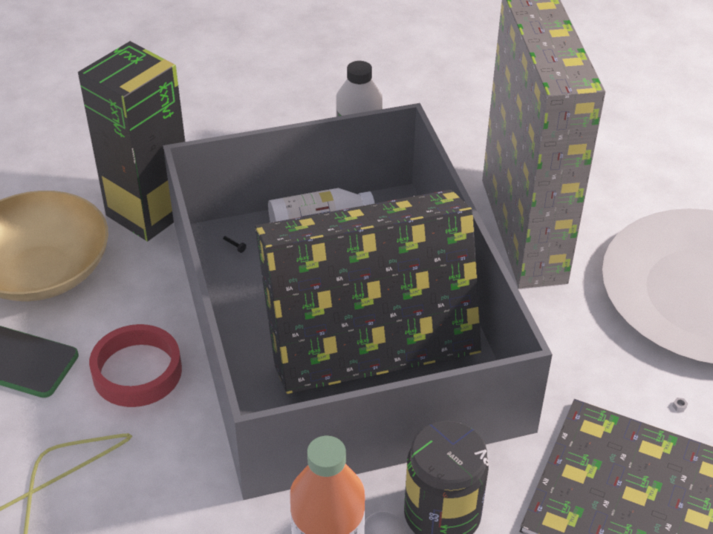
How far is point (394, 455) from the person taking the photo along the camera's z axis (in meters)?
1.126

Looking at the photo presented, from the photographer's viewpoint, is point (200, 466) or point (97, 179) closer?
point (200, 466)

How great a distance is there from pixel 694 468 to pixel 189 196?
2.065ft

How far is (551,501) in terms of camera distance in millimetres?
1098

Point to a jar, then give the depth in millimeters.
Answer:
(445,480), 1004 millimeters

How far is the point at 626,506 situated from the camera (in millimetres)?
1094

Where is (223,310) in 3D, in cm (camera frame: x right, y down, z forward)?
(-14.5, 4.8, 127.9)

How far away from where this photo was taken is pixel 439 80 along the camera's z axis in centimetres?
158.8

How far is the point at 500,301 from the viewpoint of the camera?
1182 millimetres

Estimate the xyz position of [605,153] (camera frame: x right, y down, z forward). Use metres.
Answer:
(0.316, -0.145, 1.480)

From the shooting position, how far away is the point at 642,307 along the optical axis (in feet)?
4.189

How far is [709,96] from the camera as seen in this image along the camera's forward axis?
1566 millimetres

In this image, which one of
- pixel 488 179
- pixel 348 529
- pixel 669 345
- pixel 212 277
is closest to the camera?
pixel 348 529

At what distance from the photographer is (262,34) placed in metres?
1.664

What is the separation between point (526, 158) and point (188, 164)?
1.244 feet

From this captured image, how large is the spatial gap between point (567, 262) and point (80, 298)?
1.776ft

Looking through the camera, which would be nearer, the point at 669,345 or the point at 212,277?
the point at 669,345

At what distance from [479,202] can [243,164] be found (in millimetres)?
291
